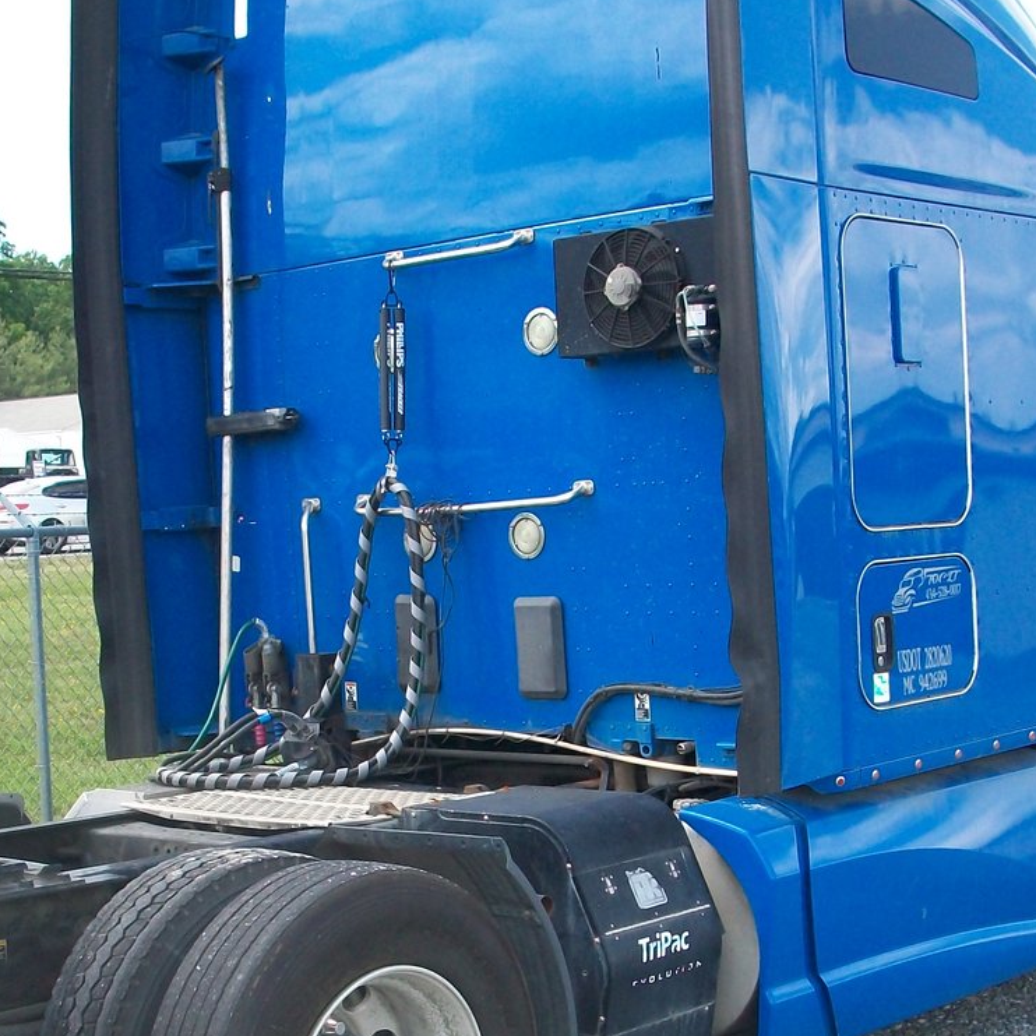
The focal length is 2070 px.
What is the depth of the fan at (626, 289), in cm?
560.0
